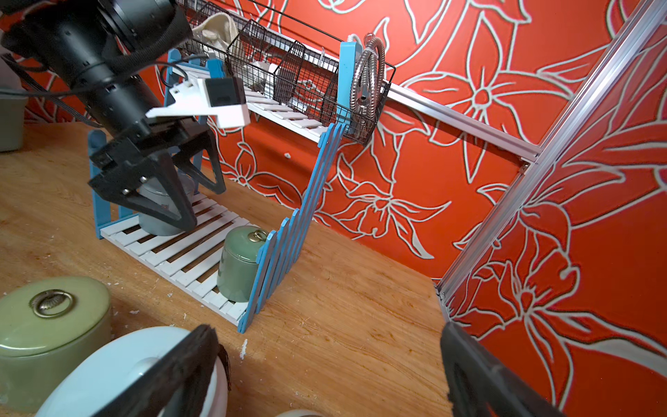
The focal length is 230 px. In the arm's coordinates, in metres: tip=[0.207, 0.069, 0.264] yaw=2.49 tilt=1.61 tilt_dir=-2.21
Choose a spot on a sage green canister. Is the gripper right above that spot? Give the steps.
Sage green canister: at (240, 267)
Spot straight below the gripper: below the picture
Gap right in the picture: about -0.071 m
Gap up in the picture: about 0.209 m
Picture right, in the arm's axes = (cos(yaw), sin(yaw)) = (cos(2.49), sin(2.49)) = (-0.795, 0.606)
Picture up, in the arm's axes = (-sin(yaw), cos(yaw)) = (-0.606, -0.795)
Move = gap right * picture right + gap up * picture up = -0.071 * (-0.795, 0.606) + 0.209 * (-0.606, -0.795) = (-0.070, -0.209) m
New position = tip + move = (0.207, 0.069) + (-0.070, -0.209) = (0.137, -0.140) m
Distance to move = sqrt((-0.070)^2 + (-0.209)^2) = 0.220 m
Lined up (within 0.02 m)? 0.220 >= 0.02, so no
